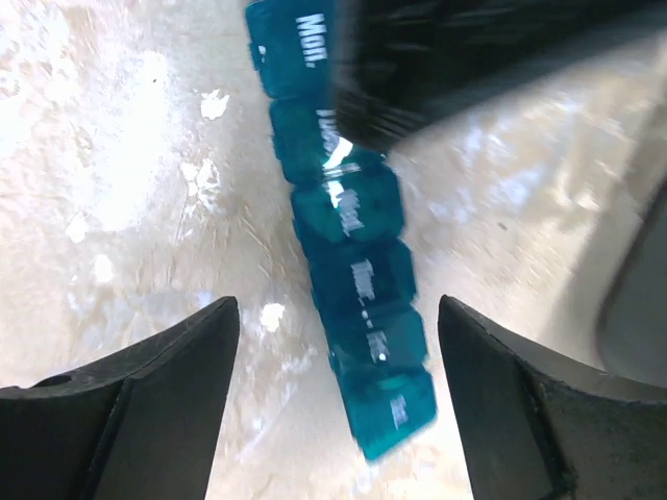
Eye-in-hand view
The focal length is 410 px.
camera depth of the teal containers at column 350, row 224 (centimeters): 14.8
distance from the teal containers at column 350, row 224 to pixel column 630, row 206 (centimeters): 14.2
estimated depth of pixel column 387, row 470 (centimeters): 21.4
pixel column 630, row 206 z distance from camera (centimeters): 19.3
pixel column 58, row 255 observed depth (centimeters): 15.5
